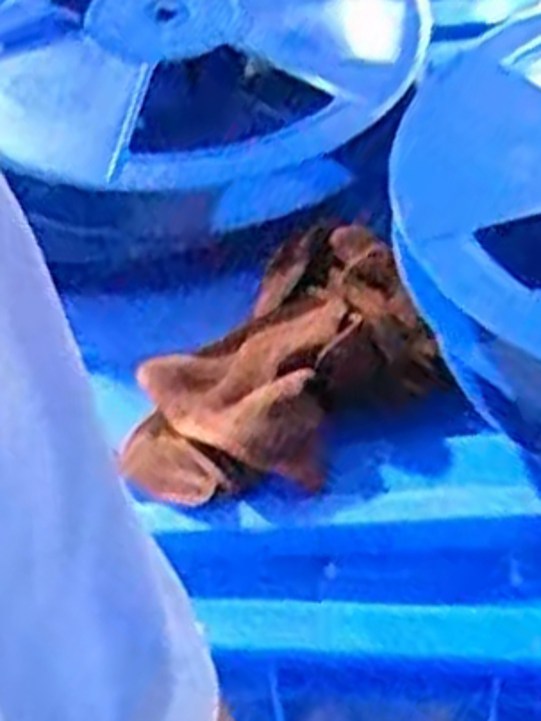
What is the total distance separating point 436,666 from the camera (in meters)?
0.632

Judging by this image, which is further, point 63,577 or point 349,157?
point 349,157

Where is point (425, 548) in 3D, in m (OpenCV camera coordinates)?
(0.075, 0.091, 0.631)

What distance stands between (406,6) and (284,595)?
39.0cm

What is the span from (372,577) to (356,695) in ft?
0.247

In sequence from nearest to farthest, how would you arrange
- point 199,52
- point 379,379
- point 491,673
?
point 491,673
point 379,379
point 199,52

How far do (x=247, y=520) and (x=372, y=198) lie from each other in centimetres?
21.7

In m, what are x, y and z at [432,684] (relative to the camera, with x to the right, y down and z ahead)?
(0.080, 0.159, 0.641)

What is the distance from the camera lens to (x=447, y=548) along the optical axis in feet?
2.077

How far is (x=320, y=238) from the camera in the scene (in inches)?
30.27

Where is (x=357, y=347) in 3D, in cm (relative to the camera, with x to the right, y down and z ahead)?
(4.7, -0.7, 69.7)

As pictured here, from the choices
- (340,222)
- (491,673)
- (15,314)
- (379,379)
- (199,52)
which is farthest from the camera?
(199,52)

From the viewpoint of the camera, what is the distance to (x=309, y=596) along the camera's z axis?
633 millimetres

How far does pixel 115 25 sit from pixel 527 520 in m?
0.431

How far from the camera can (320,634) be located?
640 millimetres

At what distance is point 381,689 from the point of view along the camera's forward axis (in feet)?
2.150

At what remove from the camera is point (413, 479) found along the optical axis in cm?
66.0

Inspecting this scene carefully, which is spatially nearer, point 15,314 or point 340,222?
point 15,314

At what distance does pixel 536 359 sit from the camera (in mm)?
605

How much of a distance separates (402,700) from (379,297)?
212 mm

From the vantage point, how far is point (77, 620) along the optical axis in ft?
0.998

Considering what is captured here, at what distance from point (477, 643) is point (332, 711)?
109 mm

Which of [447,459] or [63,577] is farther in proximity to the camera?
[447,459]
